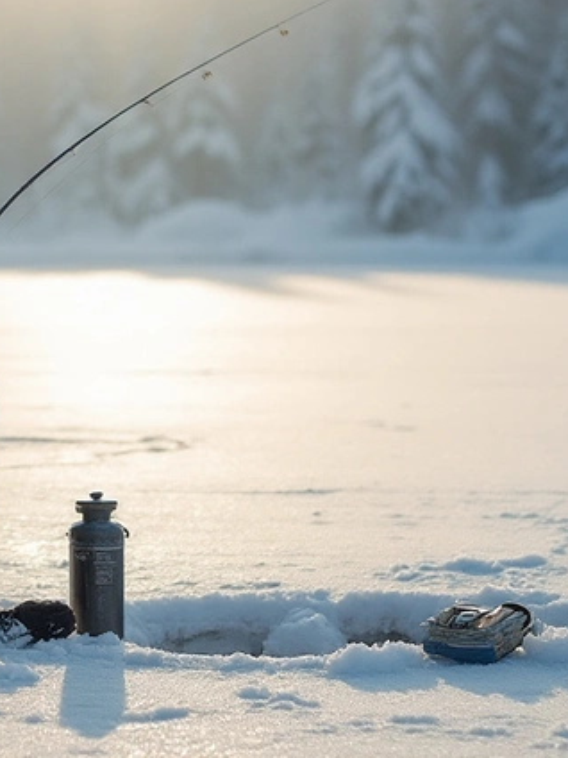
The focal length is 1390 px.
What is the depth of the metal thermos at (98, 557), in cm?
356.8
